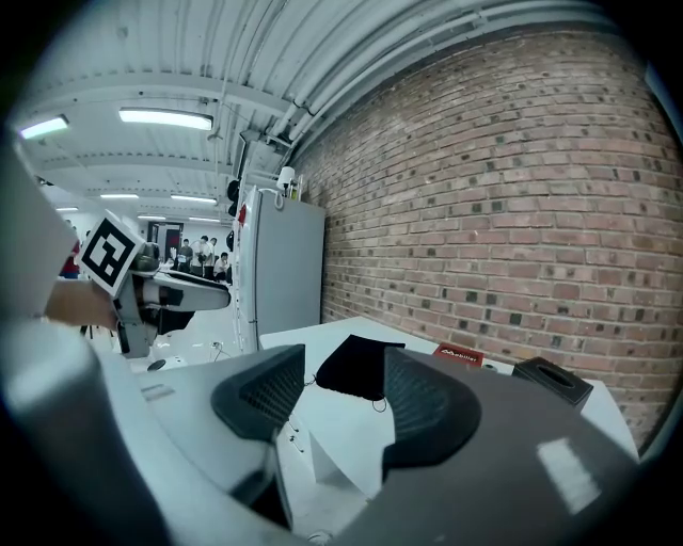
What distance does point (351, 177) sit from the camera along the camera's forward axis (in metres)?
1.07

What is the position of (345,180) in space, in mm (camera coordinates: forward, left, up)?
(1122, -7, 668)

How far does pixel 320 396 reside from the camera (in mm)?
336

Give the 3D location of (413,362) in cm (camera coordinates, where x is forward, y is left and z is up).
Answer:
(7.1, -3.5, -4.7)

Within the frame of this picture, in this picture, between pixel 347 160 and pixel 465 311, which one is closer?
pixel 465 311

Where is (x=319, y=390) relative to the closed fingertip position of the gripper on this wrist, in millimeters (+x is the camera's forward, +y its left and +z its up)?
(248, 56, -260)

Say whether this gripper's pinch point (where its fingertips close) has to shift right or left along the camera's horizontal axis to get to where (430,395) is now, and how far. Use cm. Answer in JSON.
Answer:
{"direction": "right", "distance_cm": 4.4}

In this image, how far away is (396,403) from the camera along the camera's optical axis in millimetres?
76

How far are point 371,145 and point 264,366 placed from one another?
1.23 m

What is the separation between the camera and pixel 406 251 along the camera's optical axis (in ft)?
2.50

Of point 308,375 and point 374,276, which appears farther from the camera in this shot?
point 374,276

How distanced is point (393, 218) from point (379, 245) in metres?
0.17

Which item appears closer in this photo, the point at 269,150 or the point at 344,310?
the point at 344,310

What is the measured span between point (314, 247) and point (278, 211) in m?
0.36

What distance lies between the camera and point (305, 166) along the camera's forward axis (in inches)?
66.22

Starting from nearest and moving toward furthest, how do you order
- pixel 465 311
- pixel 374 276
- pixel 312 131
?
1. pixel 465 311
2. pixel 374 276
3. pixel 312 131

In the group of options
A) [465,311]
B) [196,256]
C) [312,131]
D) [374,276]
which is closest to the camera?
[465,311]

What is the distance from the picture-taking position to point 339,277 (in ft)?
3.82

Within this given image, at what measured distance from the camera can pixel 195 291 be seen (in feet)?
0.48

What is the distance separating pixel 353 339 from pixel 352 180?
1.01 m

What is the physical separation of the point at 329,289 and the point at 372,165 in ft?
3.10

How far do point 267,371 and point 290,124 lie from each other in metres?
2.26

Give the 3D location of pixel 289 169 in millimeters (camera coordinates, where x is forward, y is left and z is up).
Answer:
(1191, 459, 847)

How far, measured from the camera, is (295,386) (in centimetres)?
8.5

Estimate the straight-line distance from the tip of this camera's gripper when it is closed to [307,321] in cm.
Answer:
115.8

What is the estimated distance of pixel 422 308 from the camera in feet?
2.26

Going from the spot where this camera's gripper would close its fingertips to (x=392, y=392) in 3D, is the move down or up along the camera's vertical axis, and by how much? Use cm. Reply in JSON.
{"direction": "down", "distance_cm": 2.3}
